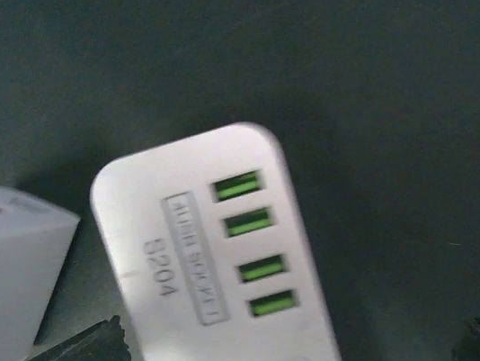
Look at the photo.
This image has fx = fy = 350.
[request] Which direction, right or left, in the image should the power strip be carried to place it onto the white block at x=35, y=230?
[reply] Left
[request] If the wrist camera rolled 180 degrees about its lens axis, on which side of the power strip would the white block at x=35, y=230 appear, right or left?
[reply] Right
